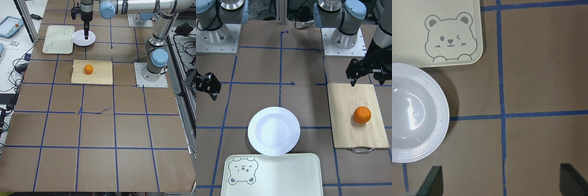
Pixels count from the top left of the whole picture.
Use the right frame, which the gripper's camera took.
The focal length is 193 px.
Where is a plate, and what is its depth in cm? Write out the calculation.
Location: (397, 112)
Edge pixels: (401, 63), (401, 162)
Apparent span = 162 - 63 = 99 px
Physical span ≈ 22.3 cm
Depth = focal length · physical span / apparent span = 193 · 22.3 / 99 = 43.5 cm
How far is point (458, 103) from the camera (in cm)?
44.5
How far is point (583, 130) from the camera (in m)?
0.446
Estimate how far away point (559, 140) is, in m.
0.451
